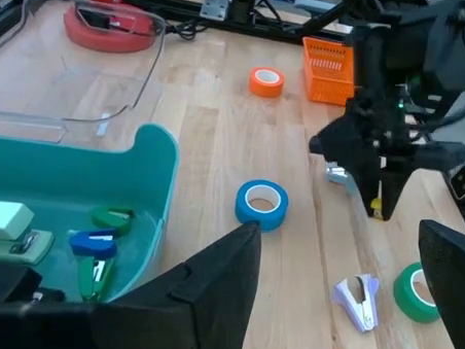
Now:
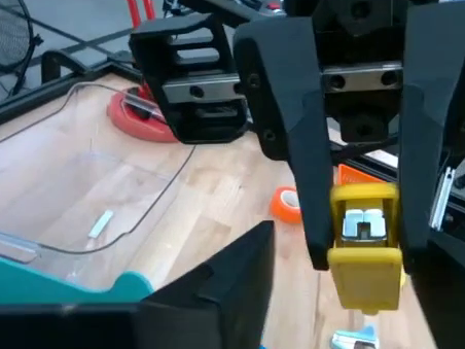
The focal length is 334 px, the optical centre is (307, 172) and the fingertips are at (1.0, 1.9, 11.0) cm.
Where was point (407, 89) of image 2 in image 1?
out of view
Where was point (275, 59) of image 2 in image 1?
out of view
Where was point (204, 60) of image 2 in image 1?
out of view
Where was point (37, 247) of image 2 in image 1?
[62, 122]
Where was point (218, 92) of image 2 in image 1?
out of view
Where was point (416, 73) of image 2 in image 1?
out of view
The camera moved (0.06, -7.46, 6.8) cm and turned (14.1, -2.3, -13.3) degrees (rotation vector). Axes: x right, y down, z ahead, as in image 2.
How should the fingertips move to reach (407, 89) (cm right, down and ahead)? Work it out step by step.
Match in image 1: out of view, so can't triangulate
Estimated depth ≈ 9.3 cm
Right of the camera = (x - centre x) * depth / focal length = (407 - 307) * 9.3 / 334 = 2.8 cm
Down from the camera = (y - centre y) * depth / focal length = (89 - 172) * 9.3 / 334 = -2.3 cm
From the fingertips = (right, down, depth) - fingertips = (2.8, -2.3, 9.3) - (1.0, 1.9, 11.0) = (1.8, -4.2, -1.7) cm
If I closed now, would that point be between the fingertips? no
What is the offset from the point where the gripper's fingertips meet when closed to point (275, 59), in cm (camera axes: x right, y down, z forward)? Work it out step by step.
Match in image 1: out of view, so can't triangulate
Estimated depth ≈ 10.6 cm
Right of the camera = (x - centre x) * depth / focal length = (275 - 307) * 10.6 / 334 = -1.0 cm
Down from the camera = (y - centre y) * depth / focal length = (59 - 172) * 10.6 / 334 = -3.6 cm
From the fingertips = (right, down, depth) - fingertips = (-1.0, -3.6, 10.6) - (1.0, 1.9, 11.0) = (-2.0, -5.5, -0.4) cm
If I closed now, would that point be between the fingertips? no
